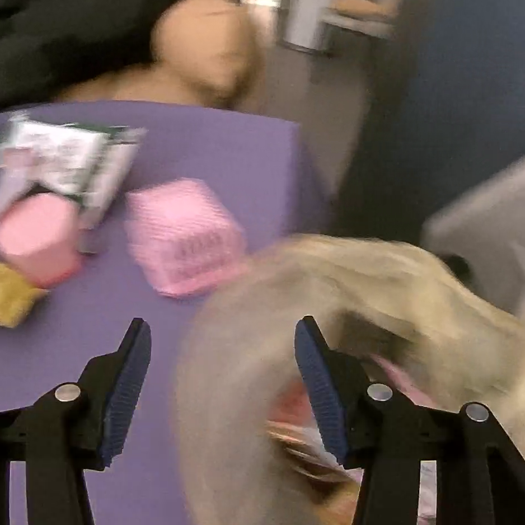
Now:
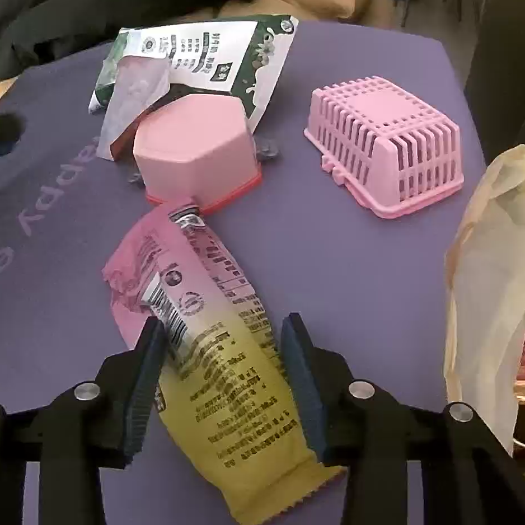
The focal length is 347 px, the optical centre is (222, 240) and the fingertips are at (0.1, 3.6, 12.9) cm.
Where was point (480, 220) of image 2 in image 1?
[233, 303]
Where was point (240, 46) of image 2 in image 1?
[88, 155]
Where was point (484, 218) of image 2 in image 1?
[241, 300]
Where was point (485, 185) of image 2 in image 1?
[245, 275]
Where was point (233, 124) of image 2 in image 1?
[59, 227]
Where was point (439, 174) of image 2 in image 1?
[215, 264]
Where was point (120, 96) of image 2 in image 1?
[3, 180]
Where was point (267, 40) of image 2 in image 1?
[110, 151]
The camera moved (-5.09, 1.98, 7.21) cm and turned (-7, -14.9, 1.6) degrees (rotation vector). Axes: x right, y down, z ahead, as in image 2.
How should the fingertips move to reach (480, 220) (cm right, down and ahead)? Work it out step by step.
Same point in image 1: (233, 303)
Lens distortion: too large to triangulate
Depth by eye ≈ 11.1 cm
Right of the camera ≈ 10.4 cm
Down from the camera ≈ -0.8 cm
From the fingertips = (right, down, depth) - fingertips = (10.4, -0.8, 11.1) - (0.1, 3.6, 12.9) = (10.3, -4.4, -1.8) cm
Between the fingers? no
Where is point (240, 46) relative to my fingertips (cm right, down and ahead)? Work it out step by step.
Same point in image 1: (88, 155)
Lens distortion: too large to triangulate
Depth by eye ≈ 18.4 cm
Right of the camera ≈ 1.1 cm
Down from the camera ≈ -11.6 cm
From the fingertips = (right, down, depth) - fingertips = (1.1, -11.6, 18.4) - (0.1, 3.6, 12.9) = (1.0, -15.2, 5.5) cm
Between the fingers? no
